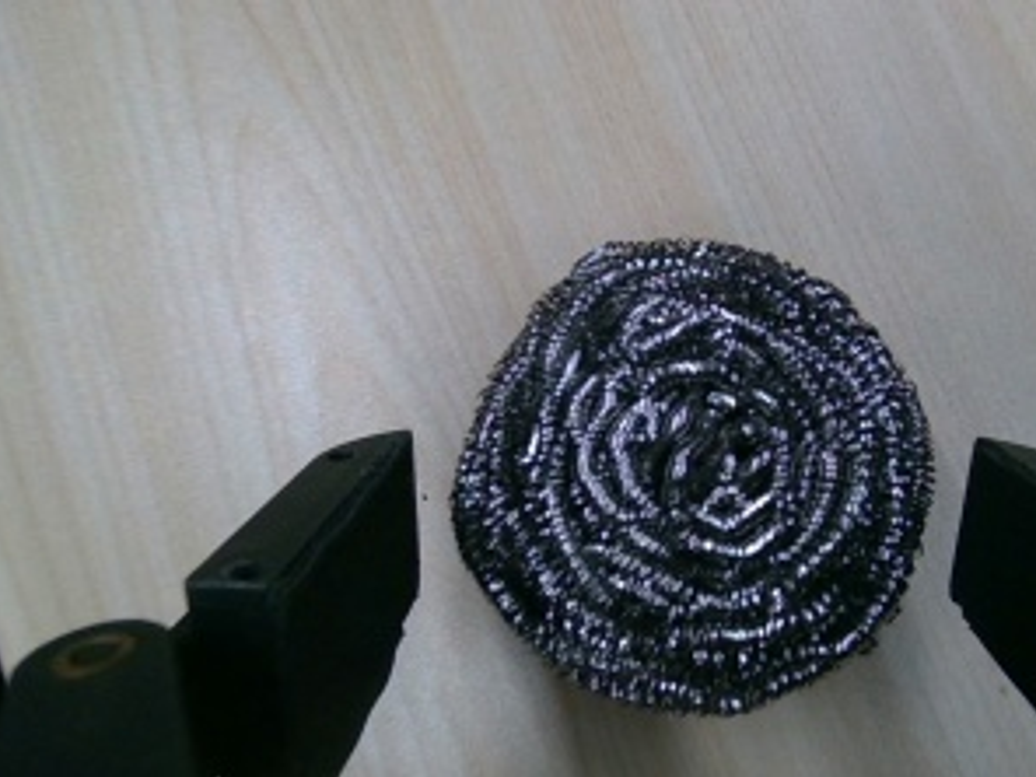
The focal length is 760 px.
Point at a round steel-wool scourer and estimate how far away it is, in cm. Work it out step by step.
Position in the image: (691, 495)
Edge pixels: (621, 699), (776, 260)
Size in the image = sqrt((776 - 621)^2 + (699 - 260)^2) = 466 px
Actual size: about 6.1 cm
Distance = focal length * actual size / size in the image = 760 * 6.1 / 466 = 9.9 cm
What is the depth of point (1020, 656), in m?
0.09
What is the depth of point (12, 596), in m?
0.12
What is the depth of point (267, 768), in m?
0.07
